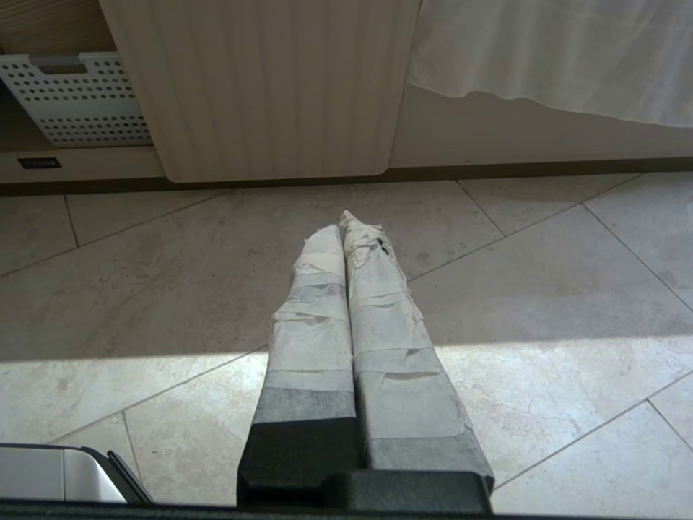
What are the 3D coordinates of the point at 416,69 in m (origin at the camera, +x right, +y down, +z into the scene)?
(0.106, -0.290, 0.720)

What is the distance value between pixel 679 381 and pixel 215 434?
0.731 metres

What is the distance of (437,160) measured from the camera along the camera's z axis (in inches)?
36.06

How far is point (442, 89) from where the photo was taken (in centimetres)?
74.6

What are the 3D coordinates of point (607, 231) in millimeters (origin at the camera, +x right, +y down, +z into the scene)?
(494, -54, 927)

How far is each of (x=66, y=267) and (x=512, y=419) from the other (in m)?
0.805

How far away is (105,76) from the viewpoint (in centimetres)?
74.1

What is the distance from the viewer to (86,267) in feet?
2.684

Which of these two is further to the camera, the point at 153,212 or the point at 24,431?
the point at 153,212

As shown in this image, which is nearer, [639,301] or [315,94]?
[315,94]

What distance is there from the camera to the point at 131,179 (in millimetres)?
890

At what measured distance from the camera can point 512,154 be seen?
36.20 inches

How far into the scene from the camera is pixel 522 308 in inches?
32.54

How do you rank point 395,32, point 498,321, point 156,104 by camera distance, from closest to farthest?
point 395,32 → point 156,104 → point 498,321

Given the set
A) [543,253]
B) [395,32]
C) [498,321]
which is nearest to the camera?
[395,32]

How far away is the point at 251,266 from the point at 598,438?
614 millimetres

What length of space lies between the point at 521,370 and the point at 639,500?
22.2 centimetres

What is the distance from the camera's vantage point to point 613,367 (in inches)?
30.76

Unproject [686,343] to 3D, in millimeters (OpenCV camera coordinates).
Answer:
(561, 138, 815)

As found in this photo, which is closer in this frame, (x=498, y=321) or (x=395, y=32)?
(x=395, y=32)

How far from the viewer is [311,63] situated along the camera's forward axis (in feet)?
2.238

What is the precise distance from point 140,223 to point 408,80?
0.558m

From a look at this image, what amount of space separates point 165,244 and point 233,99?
0.308m
